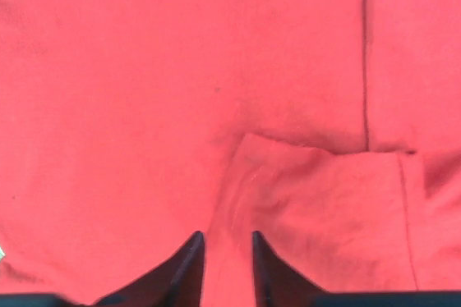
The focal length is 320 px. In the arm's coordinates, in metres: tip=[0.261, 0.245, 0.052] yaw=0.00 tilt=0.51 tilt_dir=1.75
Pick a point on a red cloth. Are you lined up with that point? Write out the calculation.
Red cloth: pixel (141, 121)
Spot straight below the gripper: (235, 205)
Gap right in the image ≈ -0.049 m
Gap up in the image ≈ 0.047 m
Image right, in the arm's axes = (cos(yaw), sin(yaw)) = (cos(0.00), sin(0.00)) = (1.000, 0.000)
Image up, in the arm's axes = (-sin(yaw), cos(yaw)) = (0.000, 1.000)
Move = gap right * image right + gap up * image up = -0.049 * (1.000, 0.000) + 0.047 * (0.000, 1.000) = (-0.049, 0.047) m
Goal = tip + move = (0.261, 0.245) + (-0.049, 0.047) = (0.212, 0.292) m
Length of the move = sqrt((-0.049)^2 + 0.047^2) = 0.068 m
Lined up (within 0.02 m)? 0.068 >= 0.02, so no
